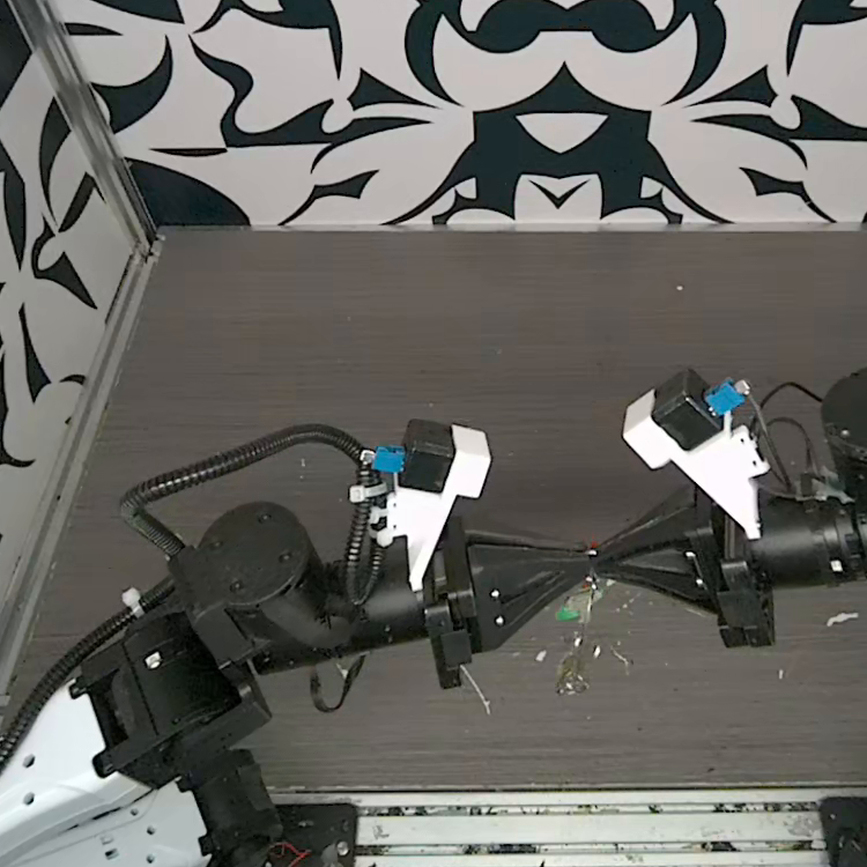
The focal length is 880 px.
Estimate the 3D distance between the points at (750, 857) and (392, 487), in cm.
52.5
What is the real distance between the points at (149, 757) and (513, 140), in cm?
86.7
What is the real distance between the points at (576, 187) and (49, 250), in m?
0.67
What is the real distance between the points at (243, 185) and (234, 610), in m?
0.88
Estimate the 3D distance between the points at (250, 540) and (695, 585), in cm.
25.0
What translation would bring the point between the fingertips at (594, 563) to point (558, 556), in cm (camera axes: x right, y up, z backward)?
-2.2, 0.6, 0.7
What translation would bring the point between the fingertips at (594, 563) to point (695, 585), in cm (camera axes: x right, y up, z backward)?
5.6, -0.5, 2.8
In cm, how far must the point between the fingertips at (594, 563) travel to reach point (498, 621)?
6.7
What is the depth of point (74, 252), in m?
1.10
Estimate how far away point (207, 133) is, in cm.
113.4
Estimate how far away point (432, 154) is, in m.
1.17
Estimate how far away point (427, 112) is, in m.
1.14
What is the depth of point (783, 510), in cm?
47.9
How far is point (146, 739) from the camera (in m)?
0.46
